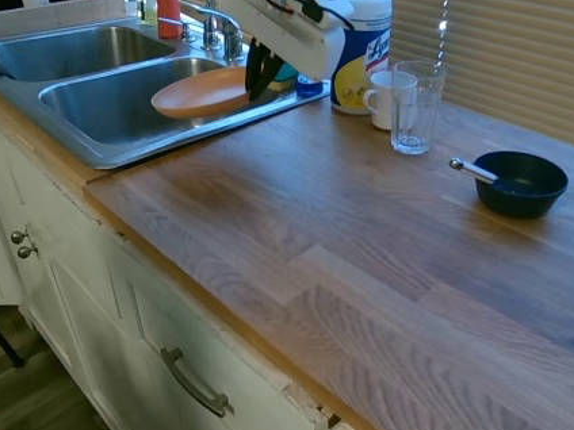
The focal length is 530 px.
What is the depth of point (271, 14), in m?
0.708
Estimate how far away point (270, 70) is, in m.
0.753
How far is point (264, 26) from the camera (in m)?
0.719
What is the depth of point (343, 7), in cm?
66.9
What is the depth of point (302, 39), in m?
0.697
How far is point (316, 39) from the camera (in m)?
0.685
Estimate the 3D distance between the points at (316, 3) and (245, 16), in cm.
13.0
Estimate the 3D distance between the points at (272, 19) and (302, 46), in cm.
5.6
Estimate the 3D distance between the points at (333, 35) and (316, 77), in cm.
6.1
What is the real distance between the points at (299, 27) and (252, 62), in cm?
10.6
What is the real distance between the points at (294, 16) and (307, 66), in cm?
6.5
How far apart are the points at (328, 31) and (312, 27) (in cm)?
2.1
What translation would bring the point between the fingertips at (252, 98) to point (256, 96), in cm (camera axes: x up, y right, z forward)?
0.0, 0.7, -1.1
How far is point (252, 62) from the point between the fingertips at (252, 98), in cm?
6.0
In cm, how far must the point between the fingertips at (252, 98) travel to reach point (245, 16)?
12.4
